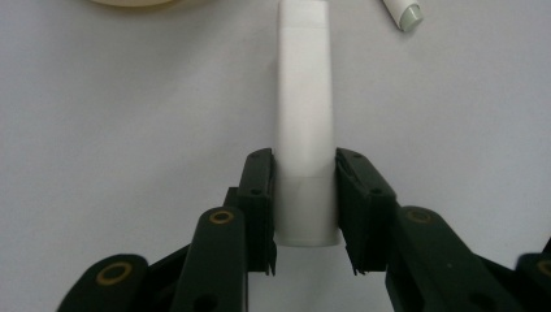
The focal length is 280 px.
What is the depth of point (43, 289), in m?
0.11
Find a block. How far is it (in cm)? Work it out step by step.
Location: (306, 130)
Edges: (278, 123), (332, 123)
Span in the image = 332 - 278 = 54 px
Actual span: about 1.6 cm
Depth = focal length * actual span / span in the image = 280 * 1.6 / 54 = 8.3 cm
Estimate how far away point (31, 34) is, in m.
0.13
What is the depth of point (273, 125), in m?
0.13
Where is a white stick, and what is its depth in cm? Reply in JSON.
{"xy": [404, 13], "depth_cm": 13.6}
